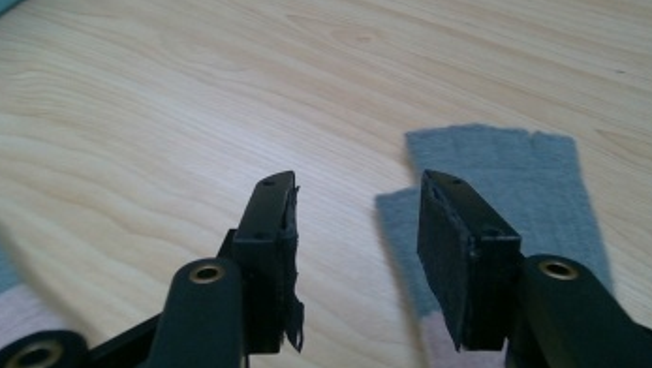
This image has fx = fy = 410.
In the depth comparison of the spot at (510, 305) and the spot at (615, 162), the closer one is the spot at (510, 305).
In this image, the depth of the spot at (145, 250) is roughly 8.2 inches.
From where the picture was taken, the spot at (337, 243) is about 8.1 inches away.
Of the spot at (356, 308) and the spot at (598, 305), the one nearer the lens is the spot at (598, 305).
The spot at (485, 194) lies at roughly 8.1 inches from the camera.
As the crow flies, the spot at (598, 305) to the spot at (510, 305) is 0.6 inches.
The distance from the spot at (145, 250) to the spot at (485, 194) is 6.9 inches.
